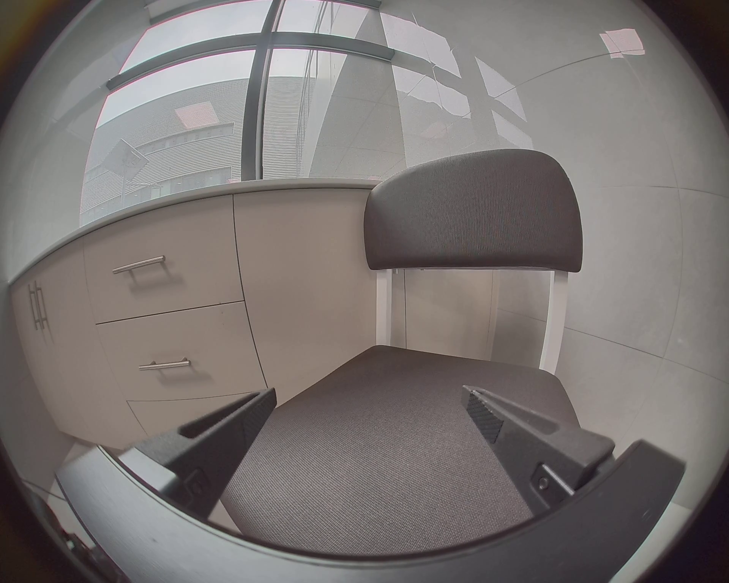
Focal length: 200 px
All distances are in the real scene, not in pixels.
As the crow flies, the spot at (425, 205) to the spot at (417, 118) is 0.943 m.
The z-distance from the camera to the spot at (334, 231) is 0.413 m.
The spot at (334, 231) lies at a distance from the spot at (398, 420) of about 0.367 m.
